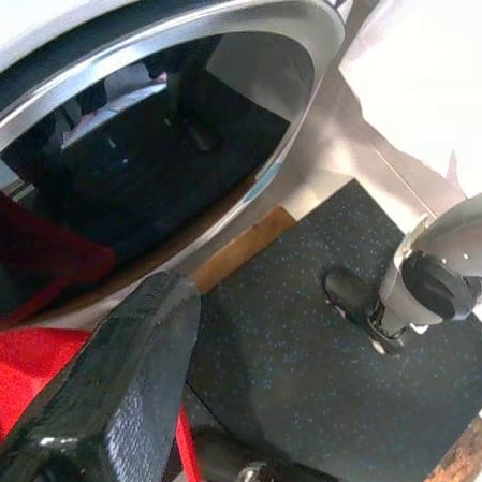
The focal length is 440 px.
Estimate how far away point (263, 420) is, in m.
0.693
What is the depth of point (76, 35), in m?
0.212
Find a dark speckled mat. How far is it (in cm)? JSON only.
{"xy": [321, 353], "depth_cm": 73.9}
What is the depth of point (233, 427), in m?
0.682
